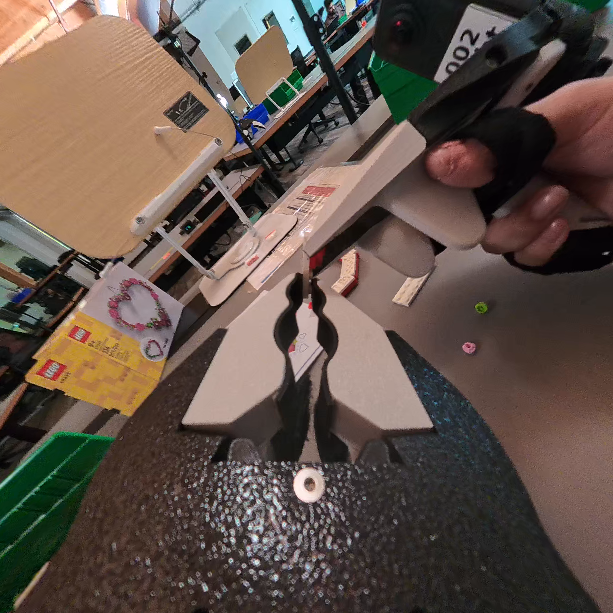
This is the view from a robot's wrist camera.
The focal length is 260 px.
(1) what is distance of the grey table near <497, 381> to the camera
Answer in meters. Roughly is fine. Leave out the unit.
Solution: 0.16
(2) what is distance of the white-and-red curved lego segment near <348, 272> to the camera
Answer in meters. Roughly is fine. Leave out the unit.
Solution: 0.28
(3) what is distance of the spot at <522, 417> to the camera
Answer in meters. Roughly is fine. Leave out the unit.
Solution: 0.14
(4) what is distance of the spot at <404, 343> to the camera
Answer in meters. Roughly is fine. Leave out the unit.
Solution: 0.09
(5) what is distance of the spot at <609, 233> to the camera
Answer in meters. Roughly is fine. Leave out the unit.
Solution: 0.12
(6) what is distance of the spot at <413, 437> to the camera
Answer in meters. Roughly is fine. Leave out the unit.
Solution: 0.06
